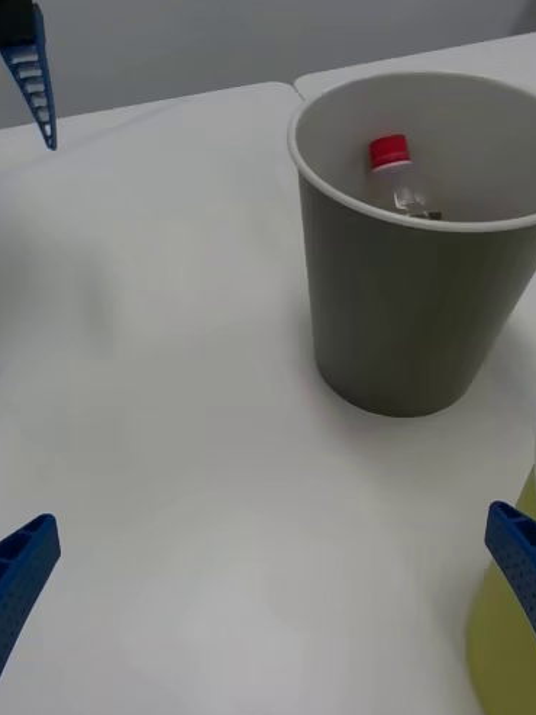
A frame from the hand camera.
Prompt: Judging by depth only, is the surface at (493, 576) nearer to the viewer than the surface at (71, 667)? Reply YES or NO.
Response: YES.

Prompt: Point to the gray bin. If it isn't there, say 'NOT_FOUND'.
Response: (404, 303)

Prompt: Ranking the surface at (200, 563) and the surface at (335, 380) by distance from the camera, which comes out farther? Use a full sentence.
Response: Measured from the camera, the farther of the surface at (200, 563) and the surface at (335, 380) is the surface at (335, 380).

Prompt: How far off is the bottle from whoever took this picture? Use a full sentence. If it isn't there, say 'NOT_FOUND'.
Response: The depth at the bottle is 18.4 inches.

